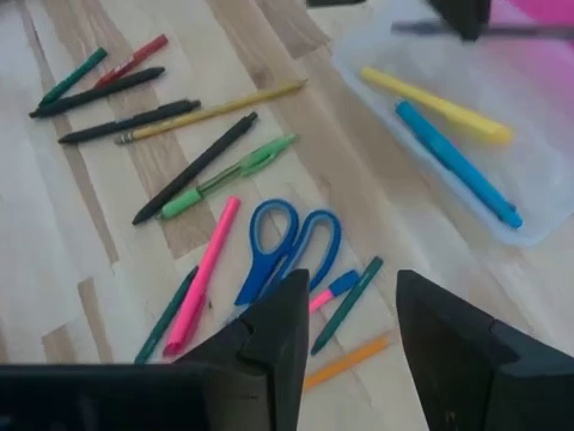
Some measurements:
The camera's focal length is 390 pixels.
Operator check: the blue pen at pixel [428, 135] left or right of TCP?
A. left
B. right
B. right
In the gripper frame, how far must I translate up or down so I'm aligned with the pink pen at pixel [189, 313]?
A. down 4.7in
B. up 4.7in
A. down 4.7in
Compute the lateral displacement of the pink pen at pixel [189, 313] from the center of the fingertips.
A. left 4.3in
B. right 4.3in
A. left 4.3in
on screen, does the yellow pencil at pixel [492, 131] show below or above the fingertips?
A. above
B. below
A. above
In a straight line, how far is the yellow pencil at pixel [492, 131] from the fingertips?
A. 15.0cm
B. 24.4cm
B. 24.4cm
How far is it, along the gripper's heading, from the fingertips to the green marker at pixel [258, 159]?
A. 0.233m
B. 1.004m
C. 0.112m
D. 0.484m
A. 0.233m
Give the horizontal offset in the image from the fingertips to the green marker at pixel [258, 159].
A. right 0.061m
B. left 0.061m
B. left 0.061m
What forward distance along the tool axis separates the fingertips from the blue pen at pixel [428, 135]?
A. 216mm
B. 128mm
A. 216mm
